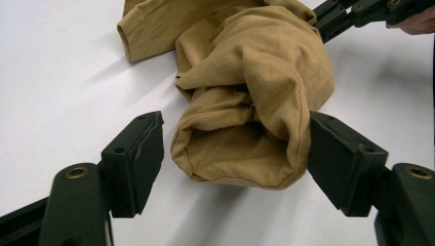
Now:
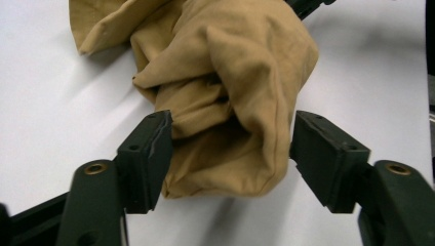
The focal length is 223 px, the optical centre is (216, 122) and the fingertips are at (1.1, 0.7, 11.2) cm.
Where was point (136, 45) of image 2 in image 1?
[180, 49]
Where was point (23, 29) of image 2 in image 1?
[75, 25]
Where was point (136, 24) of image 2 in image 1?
[179, 29]
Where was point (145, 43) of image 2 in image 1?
[188, 48]
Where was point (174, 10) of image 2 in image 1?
[217, 22]
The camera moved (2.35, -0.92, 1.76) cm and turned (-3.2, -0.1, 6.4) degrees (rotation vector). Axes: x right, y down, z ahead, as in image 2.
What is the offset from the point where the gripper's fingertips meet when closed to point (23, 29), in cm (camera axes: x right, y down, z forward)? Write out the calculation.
In image 1: (75, 25)
Lens distortion: small
Corrected for the turn = (75, 25) rotated by (3.2, 0.1, -6.4) degrees = (61, 27)
Shift in x = 61 - 23 = 38 px
Pixels from centre = 61 - 216 = -155 px
Depth = (focal length * move right - pixels from centre * move ahead) / shift = (223 * 2.35 - (-155) * 1.76) / 38 = (524.05 - (-272.8)) / 38 = 796.85 / 38 = 21.0 cm
Right of the camera: about -18.4 cm
Down from the camera: about -8.9 cm
Offset = (right, down, depth) - fingertips = (-18.4, -8.9, 21.0) - (1.1, 0.7, 11.2) = (-19.5, -9.6, 9.8) cm
If I closed now, would that point be between the fingertips? no
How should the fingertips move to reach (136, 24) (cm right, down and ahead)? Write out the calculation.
In image 1: (179, 29)
Lens distortion: small
Corrected for the turn = (179, 29) rotated by (3.2, 0.1, -6.4) degrees = (167, 19)
Shift in x = 167 - 136 = 31 px
Pixels from centre = 167 - 216 = -49 px
Depth = (focal length * move right - pixels from centre * move ahead) / shift = (223 * 2.35 - (-49) * 1.76) / 31 = (524.05 - (-86.24)) / 31 = 610.29 / 31 = 19.7 cm
Right of the camera = (x - centre x) * depth / focal length = (136 - 216) * 19.7 / 223 = -7.1 cm
Down from the camera = (y - centre y) * depth / focal length = (24 - 122) * 19.7 / 223 = -8.7 cm
Offset = (right, down, depth) - fingertips = (-7.1, -8.7, 19.7) - (1.1, 0.7, 11.2) = (-8.2, -9.4, 8.5) cm
If I closed now, would that point be between the fingertips? no
